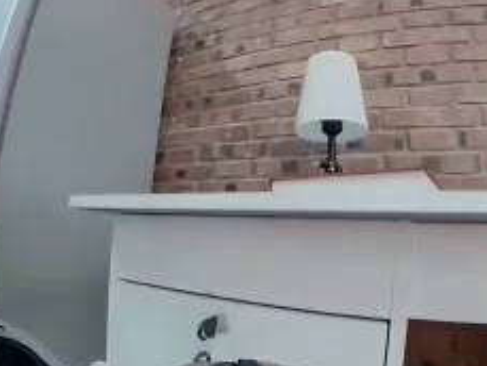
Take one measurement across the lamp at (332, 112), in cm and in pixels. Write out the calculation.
True size ≈ 14.6 cm
Endpoints: (296, 112), (366, 112)
Apparent size = 366 - 296 = 70 px
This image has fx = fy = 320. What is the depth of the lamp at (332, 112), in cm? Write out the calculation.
Distance = focal length · true size / apparent size = 320 · 14.6 / 70 = 66.7 cm
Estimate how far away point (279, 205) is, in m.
0.220
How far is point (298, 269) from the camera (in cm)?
27.0
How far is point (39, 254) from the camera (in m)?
0.638
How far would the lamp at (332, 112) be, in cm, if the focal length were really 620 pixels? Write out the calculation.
Distance = focal length · true size / apparent size = 620 · 14.6 / 70 = 129.3 cm
